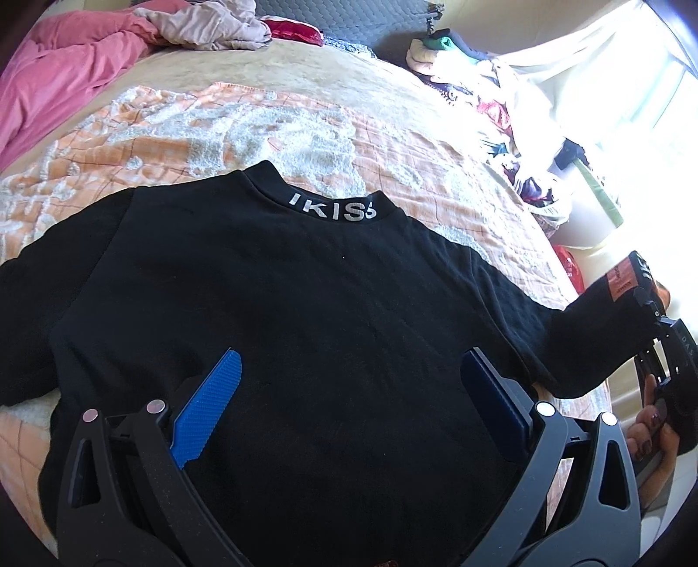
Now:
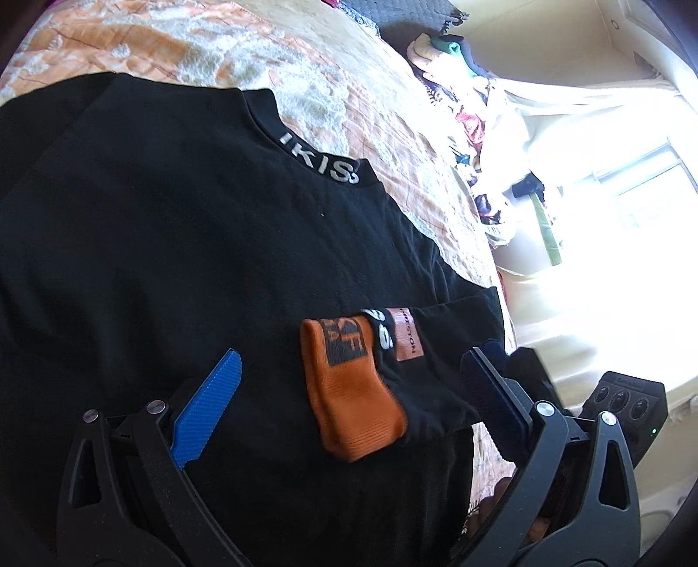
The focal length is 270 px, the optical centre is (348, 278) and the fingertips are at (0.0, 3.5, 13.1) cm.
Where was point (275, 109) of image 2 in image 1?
[278, 175]
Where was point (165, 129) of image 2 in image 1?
[186, 225]
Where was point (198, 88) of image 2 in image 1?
[204, 180]
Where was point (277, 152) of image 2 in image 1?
[288, 214]
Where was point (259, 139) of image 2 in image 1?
[269, 207]
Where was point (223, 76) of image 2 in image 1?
[229, 159]
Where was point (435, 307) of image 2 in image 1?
[481, 312]
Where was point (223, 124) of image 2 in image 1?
[233, 204]
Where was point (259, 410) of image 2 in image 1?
[297, 436]
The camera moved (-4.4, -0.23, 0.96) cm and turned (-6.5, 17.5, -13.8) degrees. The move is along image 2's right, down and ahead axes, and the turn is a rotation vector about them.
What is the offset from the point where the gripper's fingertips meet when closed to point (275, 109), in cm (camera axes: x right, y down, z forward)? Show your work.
In image 1: (278, 175)
Lens distortion: too large to triangulate
Estimated depth ≈ 19.3 cm
Right of the camera ≈ -6.3 cm
Down from the camera ≈ -14.6 cm
Offset = (right, down, depth) − fingertips = (-6.3, -14.6, 19.3) − (0.0, 3.5, 13.1) = (-6.3, -18.1, 6.2) cm
If I closed now, would that point be between the fingertips? no
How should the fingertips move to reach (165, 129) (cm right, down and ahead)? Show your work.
In image 1: (186, 225)
Lens distortion: too large to triangulate
Estimated depth ≈ 11.7 cm
Right of the camera ≈ -11.2 cm
Down from the camera ≈ -9.1 cm
Offset = (right, down, depth) − fingertips = (-11.2, -9.1, 11.7) − (0.0, 3.5, 13.1) = (-11.2, -12.6, -1.4) cm
If I closed now, would that point be between the fingertips? no
